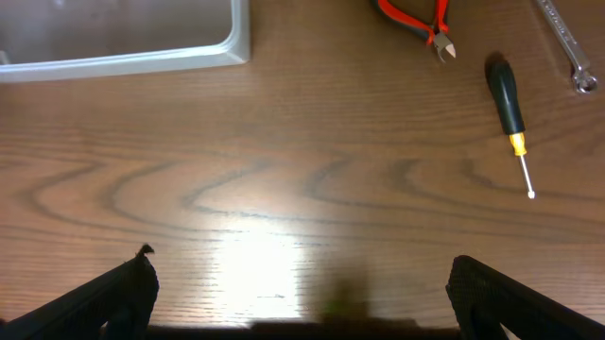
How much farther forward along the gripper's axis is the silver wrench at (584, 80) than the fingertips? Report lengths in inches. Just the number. 9.9
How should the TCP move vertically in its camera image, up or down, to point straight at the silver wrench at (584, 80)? up
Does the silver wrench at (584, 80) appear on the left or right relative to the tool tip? right
